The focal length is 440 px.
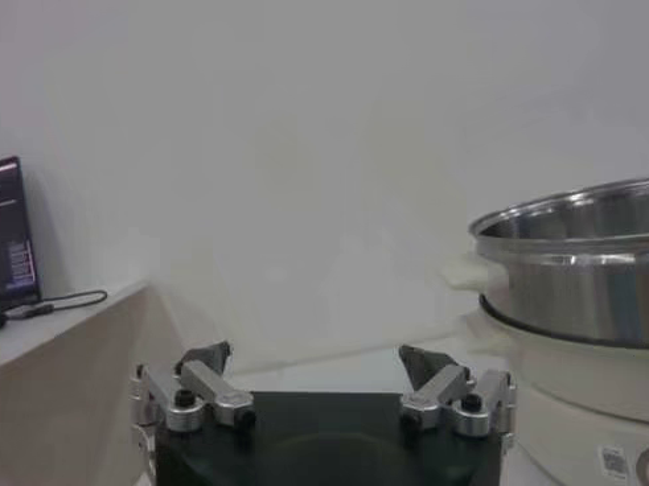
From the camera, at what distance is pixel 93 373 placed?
792 millimetres

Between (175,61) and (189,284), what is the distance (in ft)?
1.25

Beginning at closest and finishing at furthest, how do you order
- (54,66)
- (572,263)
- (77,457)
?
(572,263) → (54,66) → (77,457)

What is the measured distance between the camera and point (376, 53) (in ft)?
2.26

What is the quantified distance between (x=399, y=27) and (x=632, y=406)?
1.945ft

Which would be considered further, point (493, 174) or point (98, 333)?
point (98, 333)

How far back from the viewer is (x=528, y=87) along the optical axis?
673 millimetres

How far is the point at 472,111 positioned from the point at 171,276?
57.0 centimetres

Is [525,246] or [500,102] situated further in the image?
[500,102]

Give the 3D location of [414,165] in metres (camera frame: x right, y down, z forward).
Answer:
(0.142, -0.123, 0.702)

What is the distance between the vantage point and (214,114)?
722mm

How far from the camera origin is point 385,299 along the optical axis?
72.9 cm

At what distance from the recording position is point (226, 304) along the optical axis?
0.75 metres

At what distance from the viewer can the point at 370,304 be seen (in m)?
0.73

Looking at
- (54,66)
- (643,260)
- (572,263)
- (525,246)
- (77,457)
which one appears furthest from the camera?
(77,457)

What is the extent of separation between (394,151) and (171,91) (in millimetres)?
389

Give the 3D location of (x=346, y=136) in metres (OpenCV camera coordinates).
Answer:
(0.035, -0.172, 0.707)

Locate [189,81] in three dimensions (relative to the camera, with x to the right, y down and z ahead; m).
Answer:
(-0.228, -0.273, 0.720)

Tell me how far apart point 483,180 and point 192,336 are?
0.56 meters

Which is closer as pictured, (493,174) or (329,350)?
(493,174)

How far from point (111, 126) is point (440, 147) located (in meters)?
0.56

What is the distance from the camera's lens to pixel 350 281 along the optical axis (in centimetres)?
73.1

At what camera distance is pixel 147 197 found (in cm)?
74.6
